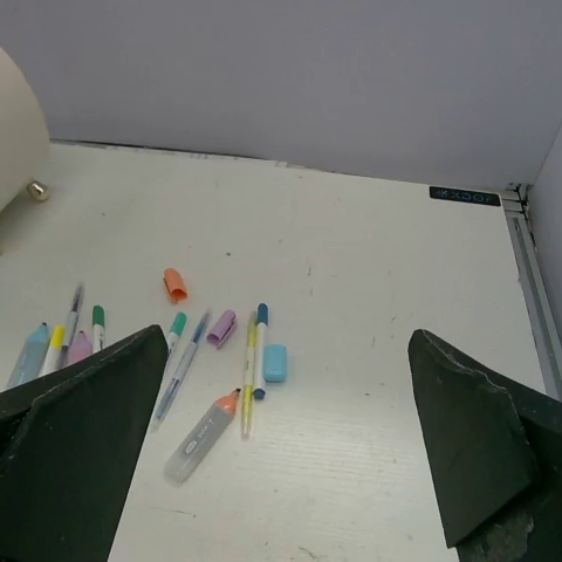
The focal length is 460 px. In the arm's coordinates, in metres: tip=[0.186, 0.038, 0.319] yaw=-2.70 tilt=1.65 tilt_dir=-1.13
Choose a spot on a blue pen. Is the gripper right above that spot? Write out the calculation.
Blue pen: at (179, 375)
Where the gripper would land: below the image
Error right in the image ≈ -0.123 m
Error up in the image ≈ 0.179 m
Image right, in the arm's axes = (cos(yaw), sin(yaw)) = (cos(-2.70), sin(-2.70)) = (-0.904, -0.427)
Image up, in the arm's axes = (-sin(yaw), cos(yaw)) = (0.427, -0.904)
Move = error right · image right + error up · image up = -0.123 · (-0.904, -0.427) + 0.179 · (0.427, -0.904) = (0.188, -0.109) m
New position = tip + move = (0.186, 0.038) + (0.188, -0.109) = (0.374, -0.071) m
Length of the move = √(0.188² + (-0.109)²) = 0.217 m
Lined up (within 0.02 m)? 0.217 ≥ 0.02, so no
